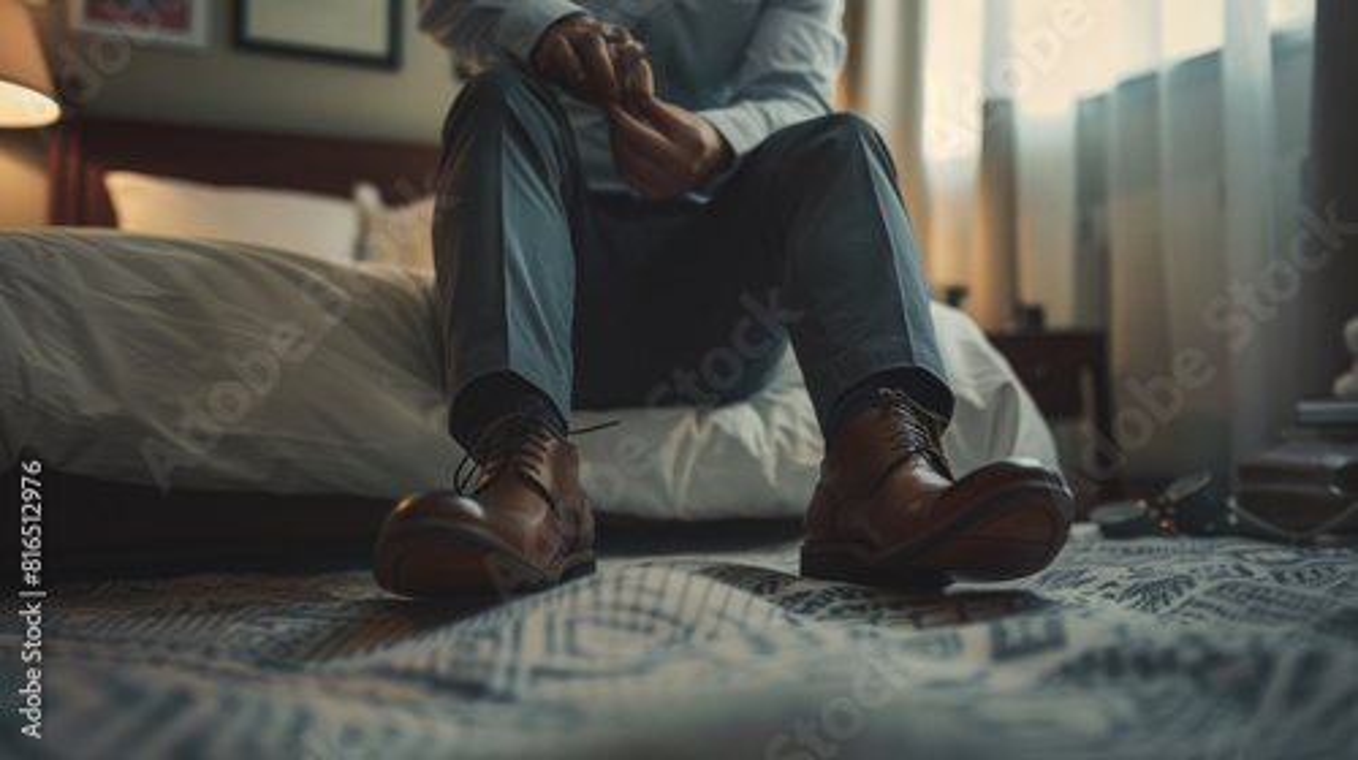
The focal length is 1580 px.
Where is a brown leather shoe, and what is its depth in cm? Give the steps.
Location: (924, 508)
Endpoints: (816, 495), (1068, 525)
Size in the image = √((1068 − 816)² + (525 − 495)²) = 254 px
Real size ≈ 23.9 cm
Depth = focal length × real size / size in the image = 1580 × 23.9 / 254 = 148.7 cm
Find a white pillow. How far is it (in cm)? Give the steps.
Location: (234, 215)
Endpoints: (109, 194), (357, 232)
Size in the image = √((357 − 109)² + (232 − 194)²) = 251 px
Real size ≈ 57.7 cm
Depth = focal length × real size / size in the image = 1580 × 57.7 / 251 = 363.2 cm
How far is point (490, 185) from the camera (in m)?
1.626
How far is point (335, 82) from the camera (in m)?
4.231
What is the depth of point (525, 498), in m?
1.466
